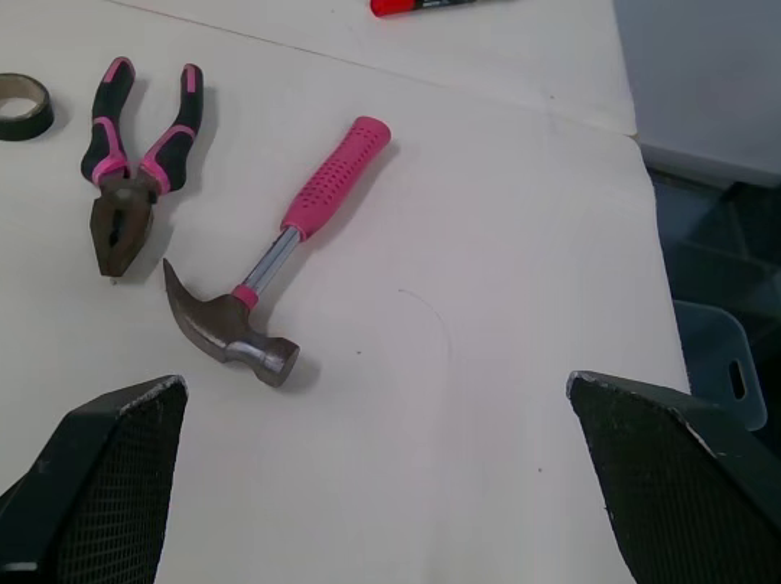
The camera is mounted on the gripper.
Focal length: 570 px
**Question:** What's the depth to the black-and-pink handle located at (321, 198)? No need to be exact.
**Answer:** 28 centimetres

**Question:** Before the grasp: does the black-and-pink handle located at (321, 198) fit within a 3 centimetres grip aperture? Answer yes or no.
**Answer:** yes

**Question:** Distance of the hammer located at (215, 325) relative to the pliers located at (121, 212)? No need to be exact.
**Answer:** 7 centimetres

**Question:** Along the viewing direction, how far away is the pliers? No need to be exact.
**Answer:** 26 centimetres

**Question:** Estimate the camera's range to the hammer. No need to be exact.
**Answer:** 23 centimetres

